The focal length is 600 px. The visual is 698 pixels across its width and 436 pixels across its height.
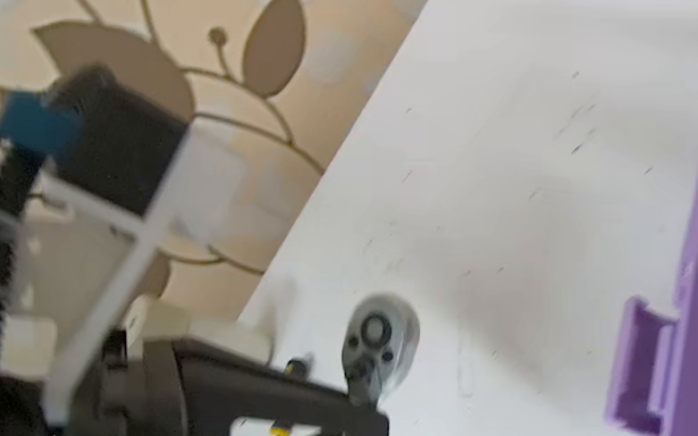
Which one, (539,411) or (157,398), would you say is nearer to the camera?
(157,398)

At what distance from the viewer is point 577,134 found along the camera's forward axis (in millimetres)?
400

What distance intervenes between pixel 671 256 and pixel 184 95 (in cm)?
52.6

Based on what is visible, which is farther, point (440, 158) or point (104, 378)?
point (440, 158)

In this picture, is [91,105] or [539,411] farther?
[539,411]

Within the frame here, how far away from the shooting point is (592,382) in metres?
0.302

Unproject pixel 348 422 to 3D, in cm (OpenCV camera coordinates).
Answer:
(0.1, 7.4, 23.1)

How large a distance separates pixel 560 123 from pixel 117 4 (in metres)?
0.434

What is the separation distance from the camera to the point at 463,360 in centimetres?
38.9

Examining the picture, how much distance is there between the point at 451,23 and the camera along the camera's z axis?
2.002 feet

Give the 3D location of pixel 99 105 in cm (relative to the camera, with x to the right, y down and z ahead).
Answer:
(-6.6, -2.8, 19.7)

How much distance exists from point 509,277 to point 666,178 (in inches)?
4.63

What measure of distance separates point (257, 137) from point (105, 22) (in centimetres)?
16.2

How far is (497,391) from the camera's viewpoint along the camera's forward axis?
1.162 ft

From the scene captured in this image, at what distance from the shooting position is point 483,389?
0.364 m

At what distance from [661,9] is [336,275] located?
0.337m

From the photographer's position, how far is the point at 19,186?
0.201 m

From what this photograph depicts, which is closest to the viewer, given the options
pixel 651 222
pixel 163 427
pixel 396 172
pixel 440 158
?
pixel 163 427

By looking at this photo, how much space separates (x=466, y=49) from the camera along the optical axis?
22.24 inches

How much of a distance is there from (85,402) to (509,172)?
0.327 metres

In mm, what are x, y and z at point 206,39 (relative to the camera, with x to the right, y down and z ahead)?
(-130, -162, 682)

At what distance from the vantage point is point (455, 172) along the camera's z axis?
1.613ft

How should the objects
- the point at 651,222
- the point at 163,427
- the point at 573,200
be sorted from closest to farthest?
the point at 163,427, the point at 651,222, the point at 573,200
